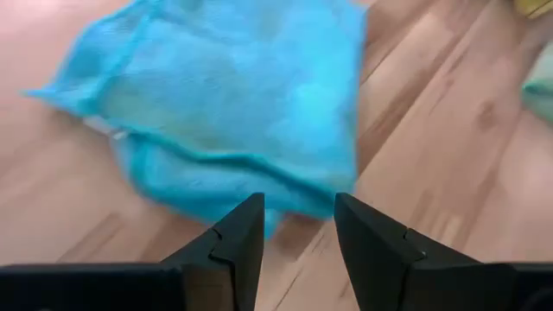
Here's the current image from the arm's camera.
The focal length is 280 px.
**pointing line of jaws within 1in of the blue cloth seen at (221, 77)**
Nope.

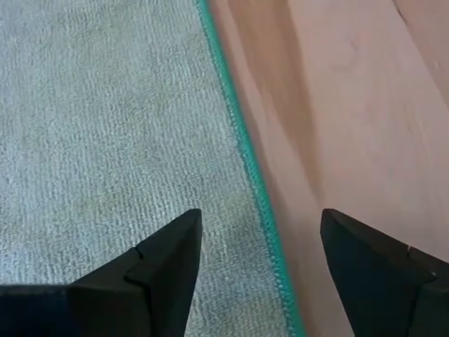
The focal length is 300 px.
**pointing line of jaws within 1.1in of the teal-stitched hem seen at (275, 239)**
Yep.

